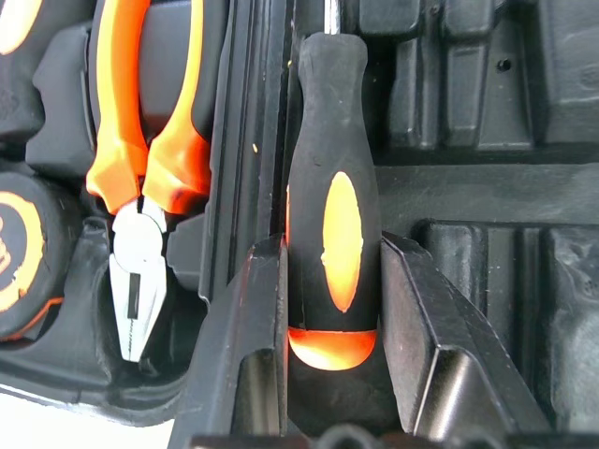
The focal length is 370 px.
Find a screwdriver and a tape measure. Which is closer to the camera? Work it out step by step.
Screwdriver: at (331, 220), depth: about 8.2 cm
Tape measure: at (40, 215), depth: about 13.0 cm
Comparison: 8.2 < 13.0
Answer: screwdriver
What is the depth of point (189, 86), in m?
0.116
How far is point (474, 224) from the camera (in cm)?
10.1
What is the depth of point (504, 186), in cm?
10.7
